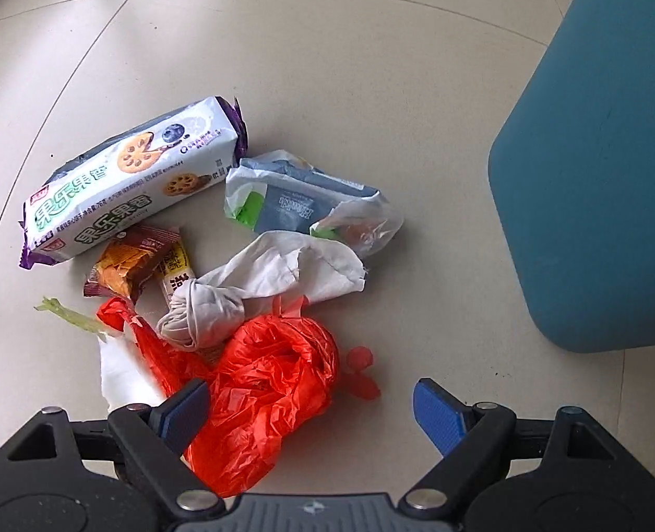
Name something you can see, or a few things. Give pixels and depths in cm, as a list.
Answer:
- biscuit packet (133, 178): 22.0 cm
- knotted grey cloth (204, 317): 20.4 cm
- teal trash bin (624, 163): 13.1 cm
- crumpled red plastic bag (263, 392): 19.3 cm
- tissue pack wrapper (306, 201): 23.8 cm
- small brown snack wrapper (131, 259): 23.1 cm

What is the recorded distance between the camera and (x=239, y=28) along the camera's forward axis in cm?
33.1

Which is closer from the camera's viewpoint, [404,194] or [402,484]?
[402,484]

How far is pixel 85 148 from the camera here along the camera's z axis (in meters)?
0.285

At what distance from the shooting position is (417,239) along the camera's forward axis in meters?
0.271

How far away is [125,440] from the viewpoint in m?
0.072

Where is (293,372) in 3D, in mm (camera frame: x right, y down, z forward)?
(-18, 55, 196)

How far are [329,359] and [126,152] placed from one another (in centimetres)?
18.9

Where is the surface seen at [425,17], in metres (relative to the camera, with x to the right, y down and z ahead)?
(0.107, -0.271, 0.350)

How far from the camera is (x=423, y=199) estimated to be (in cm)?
28.1

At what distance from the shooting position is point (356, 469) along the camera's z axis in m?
0.222

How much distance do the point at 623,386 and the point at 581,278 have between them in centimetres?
15.4

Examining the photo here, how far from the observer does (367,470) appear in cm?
22.2

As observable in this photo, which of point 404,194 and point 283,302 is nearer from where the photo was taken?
point 283,302

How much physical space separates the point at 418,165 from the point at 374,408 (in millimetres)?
182

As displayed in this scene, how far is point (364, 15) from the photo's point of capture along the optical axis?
0.345m

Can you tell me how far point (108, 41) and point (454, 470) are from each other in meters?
0.471

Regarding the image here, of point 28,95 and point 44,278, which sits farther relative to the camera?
point 28,95
